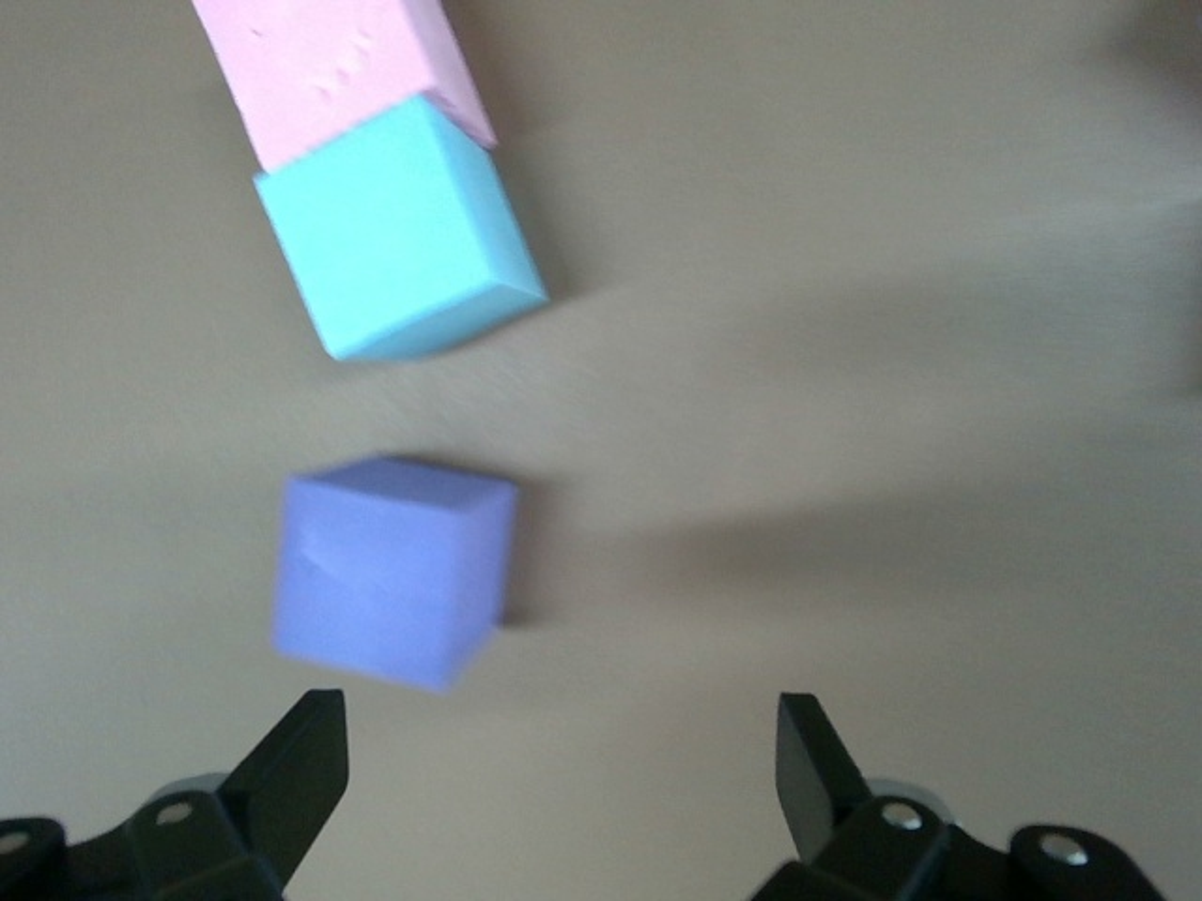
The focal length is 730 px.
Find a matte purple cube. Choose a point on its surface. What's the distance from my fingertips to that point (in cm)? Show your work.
Where the fingertips would meet: pixel (561, 733), depth ≈ 16.4 cm
Matte purple cube: pixel (395, 552), depth ≈ 22.8 cm
Ahead = object depth − fingertip depth = 22.8 − 16.4 = 6.4 cm
Right of the fingertips ≈ -5.6 cm
Down from the fingertips ≈ -3.3 cm
Straight-line distance = √(ahead² + right² + down²) = √(6.4² + (-5.6)² + (-3.3)²) = 9.1 cm
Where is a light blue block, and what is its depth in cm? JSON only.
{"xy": [399, 233], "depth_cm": 21.5}
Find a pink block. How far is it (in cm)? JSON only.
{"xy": [314, 66], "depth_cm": 21.8}
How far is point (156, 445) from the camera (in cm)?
30.5
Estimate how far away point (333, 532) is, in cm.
23.0
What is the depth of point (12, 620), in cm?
32.7
